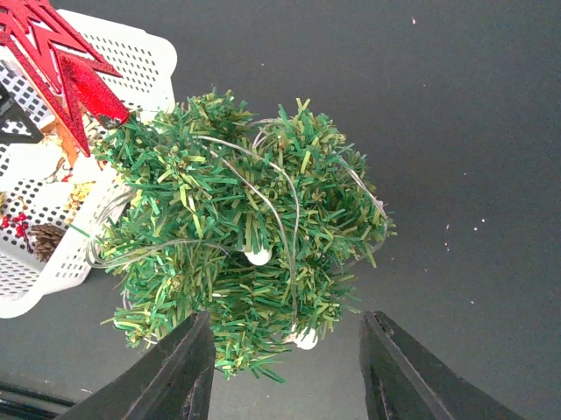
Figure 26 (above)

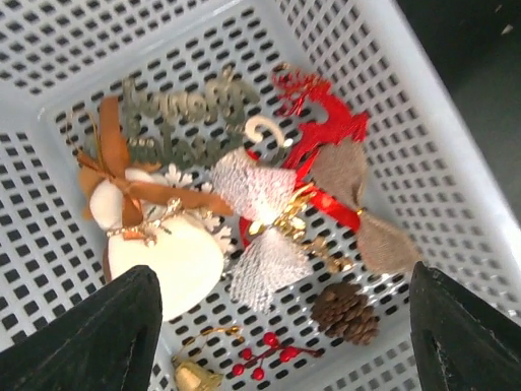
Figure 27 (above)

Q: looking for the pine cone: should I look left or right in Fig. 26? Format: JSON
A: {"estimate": "left"}
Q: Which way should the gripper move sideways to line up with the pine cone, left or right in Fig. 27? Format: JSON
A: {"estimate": "right"}
